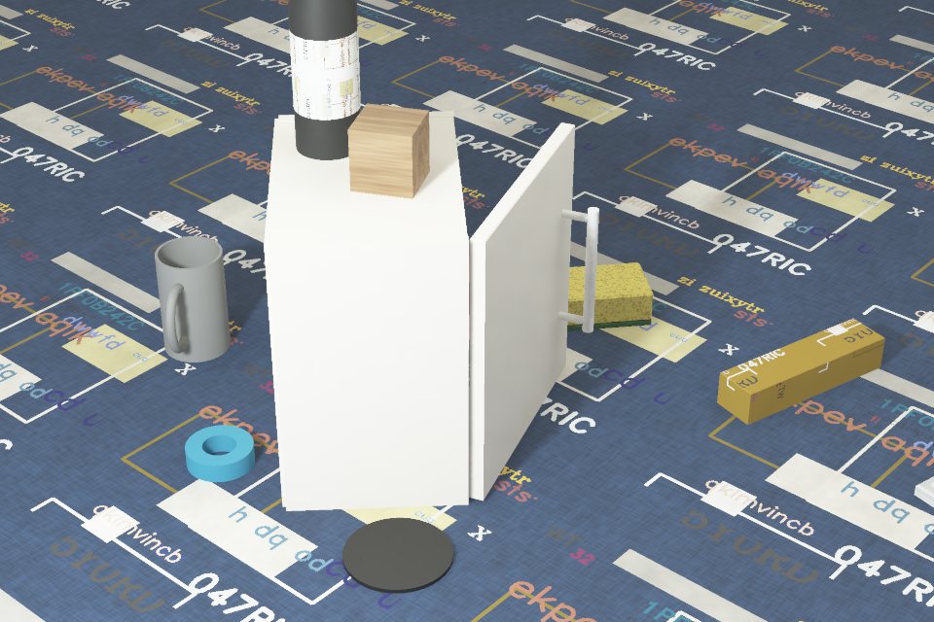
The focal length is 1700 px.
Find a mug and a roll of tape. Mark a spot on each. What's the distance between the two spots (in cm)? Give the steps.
Mug: at (193, 298), depth ≈ 170.1 cm
Roll of tape: at (220, 464), depth ≈ 156.4 cm
Difference in the image plane ≈ 16.0 cm
Depth difference = 170.1 - 156.4 = 13.7 cm
Straight-line distance = √(difference in the image plane² + depth difference²) = √(16.0² + 13.7²) = 21.1 cm
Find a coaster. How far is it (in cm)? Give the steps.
Pixel: (398, 555)
Edge pixels: (342, 555), (452, 555)
Size in the image = 452 - 342 = 110 px
Actual size ≈ 9.5 cm
Distance = focal length · actual size / size in the image = 1700 · 9.5 / 110 = 146.8 cm
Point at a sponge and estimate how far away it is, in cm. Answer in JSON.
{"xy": [613, 296], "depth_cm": 177.7}
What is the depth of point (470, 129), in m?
2.20
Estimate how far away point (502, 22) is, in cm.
250.5
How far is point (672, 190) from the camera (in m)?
2.06
